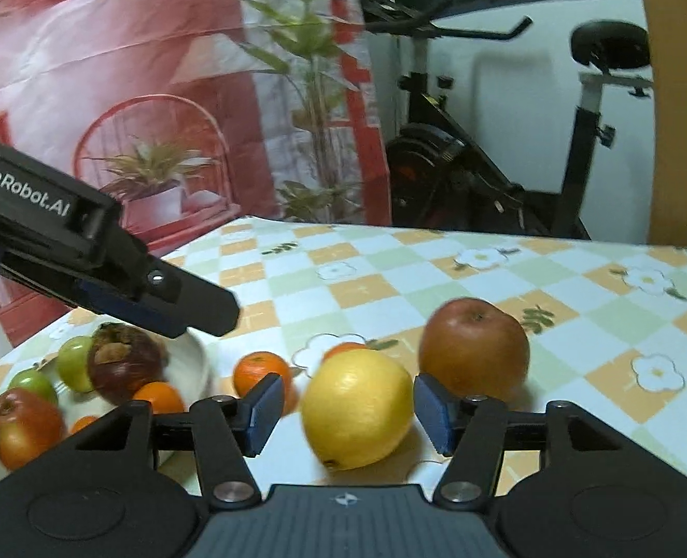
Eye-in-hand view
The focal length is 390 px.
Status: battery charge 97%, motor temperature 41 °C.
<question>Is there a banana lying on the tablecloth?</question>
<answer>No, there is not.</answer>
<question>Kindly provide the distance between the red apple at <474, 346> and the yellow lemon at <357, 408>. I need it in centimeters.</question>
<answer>6.3</answer>
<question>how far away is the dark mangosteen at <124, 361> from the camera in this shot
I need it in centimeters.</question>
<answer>21.0</answer>
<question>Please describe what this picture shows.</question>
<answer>A black robotic gripper is positioned around a yellow fruit on a table with a checkered floral cloth, with other fruits nearby, a plate of fruit on the left, and an exercise bike in the background.</answer>
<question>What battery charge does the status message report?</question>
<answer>97%</answer>
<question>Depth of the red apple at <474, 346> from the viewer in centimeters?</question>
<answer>17.7</answer>
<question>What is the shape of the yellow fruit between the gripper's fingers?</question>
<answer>Roughly round</answer>
